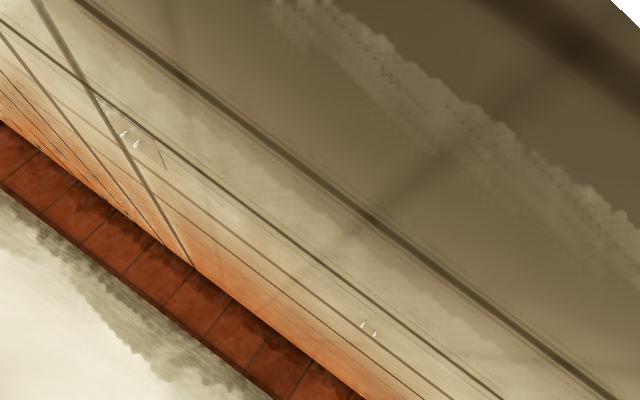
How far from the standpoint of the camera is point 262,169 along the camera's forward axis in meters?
0.272

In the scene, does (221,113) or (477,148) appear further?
(221,113)

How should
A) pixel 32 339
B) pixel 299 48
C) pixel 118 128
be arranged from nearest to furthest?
pixel 299 48 → pixel 32 339 → pixel 118 128

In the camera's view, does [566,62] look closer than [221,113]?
Yes

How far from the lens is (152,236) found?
4.862 feet

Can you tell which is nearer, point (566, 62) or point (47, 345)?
point (566, 62)

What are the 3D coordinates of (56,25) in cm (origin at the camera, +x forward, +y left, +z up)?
(29.5, 21.3, 14.1)

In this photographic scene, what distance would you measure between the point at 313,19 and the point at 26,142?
1.825 meters

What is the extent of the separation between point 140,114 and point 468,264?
0.312 metres

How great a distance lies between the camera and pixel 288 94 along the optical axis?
0.180 m

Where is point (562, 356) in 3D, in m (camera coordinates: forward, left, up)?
(0.220, -0.147, -0.095)

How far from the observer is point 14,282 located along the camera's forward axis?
42.0 centimetres

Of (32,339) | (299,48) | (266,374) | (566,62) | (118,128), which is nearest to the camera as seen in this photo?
(566,62)

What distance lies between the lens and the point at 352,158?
0.190 meters

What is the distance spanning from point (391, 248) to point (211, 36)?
6.53 inches

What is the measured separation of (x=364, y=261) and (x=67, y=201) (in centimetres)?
156.3

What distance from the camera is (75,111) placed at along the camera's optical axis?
19.97 inches

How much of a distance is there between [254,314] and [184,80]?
4.452 ft

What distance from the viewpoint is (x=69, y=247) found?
47.49 inches

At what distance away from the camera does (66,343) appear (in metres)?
0.356

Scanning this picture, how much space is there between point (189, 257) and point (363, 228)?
110.2 centimetres

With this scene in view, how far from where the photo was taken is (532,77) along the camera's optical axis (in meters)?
0.104

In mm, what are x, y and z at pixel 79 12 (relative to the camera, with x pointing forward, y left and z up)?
(250, 165, 129)
